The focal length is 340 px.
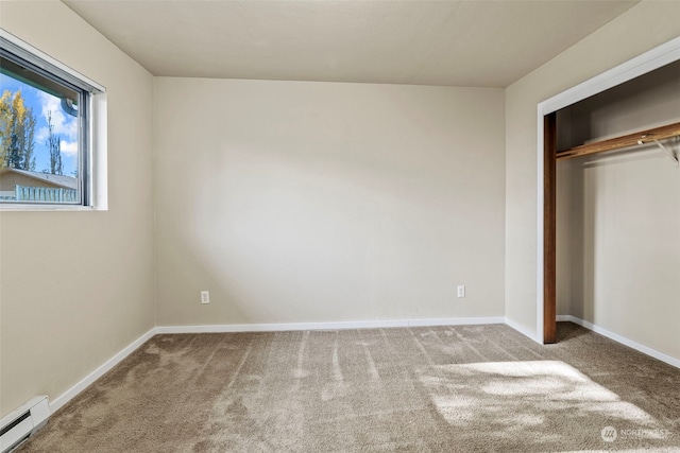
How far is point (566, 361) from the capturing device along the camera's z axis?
2.58 m

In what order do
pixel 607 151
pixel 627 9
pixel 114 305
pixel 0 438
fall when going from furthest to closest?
pixel 607 151, pixel 114 305, pixel 627 9, pixel 0 438

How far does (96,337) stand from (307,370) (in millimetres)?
1473

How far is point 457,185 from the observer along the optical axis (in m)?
3.42

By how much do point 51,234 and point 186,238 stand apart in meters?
1.29

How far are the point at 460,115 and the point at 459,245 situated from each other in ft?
4.32

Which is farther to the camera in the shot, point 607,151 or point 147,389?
point 607,151

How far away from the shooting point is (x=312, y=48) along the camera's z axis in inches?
101

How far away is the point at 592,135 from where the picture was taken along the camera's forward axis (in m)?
3.28

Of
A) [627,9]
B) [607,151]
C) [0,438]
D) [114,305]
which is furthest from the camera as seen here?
[607,151]

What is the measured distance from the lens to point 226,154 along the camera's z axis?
126 inches

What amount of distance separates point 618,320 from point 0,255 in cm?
436

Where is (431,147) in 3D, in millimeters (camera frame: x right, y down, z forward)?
(918, -785, 3383)

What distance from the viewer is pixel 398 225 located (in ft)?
11.1

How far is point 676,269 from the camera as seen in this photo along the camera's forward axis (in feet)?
8.30

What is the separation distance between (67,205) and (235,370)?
1.57 meters

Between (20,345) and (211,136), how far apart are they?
210 centimetres

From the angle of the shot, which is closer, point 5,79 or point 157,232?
point 5,79

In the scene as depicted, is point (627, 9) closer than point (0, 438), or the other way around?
point (0, 438)

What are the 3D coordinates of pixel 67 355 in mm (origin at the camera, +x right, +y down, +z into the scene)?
(-1662, 790, 2066)

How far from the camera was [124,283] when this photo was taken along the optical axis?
8.84 feet

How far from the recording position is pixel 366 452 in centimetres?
160

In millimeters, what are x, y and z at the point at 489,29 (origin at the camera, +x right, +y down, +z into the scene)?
(1027, -1359, 2330)
